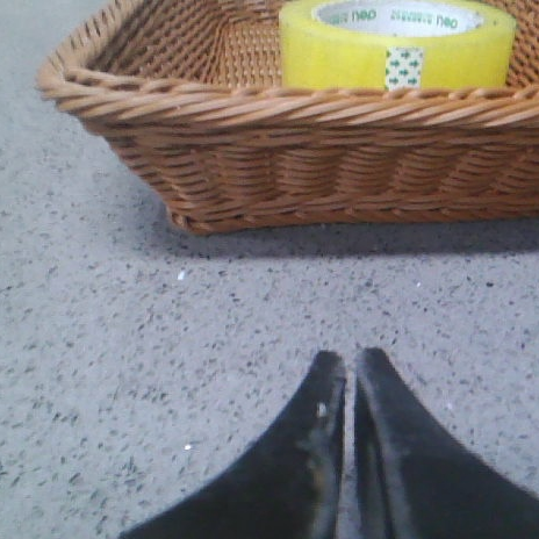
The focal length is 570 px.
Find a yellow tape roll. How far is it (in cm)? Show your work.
Position in the image: (339, 43)
Edge pixels: (281, 44), (511, 44)
Size in the image = 511 − 281 = 230 px
Actual size ≈ 10.3 cm
Depth = focal length × actual size / size in the image = 570 × 10.3 / 230 = 25.5 cm
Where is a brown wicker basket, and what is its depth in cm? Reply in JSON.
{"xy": [194, 145], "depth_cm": 19.1}
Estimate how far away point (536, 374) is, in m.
0.179
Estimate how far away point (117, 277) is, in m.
0.211
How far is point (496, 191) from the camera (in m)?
0.226
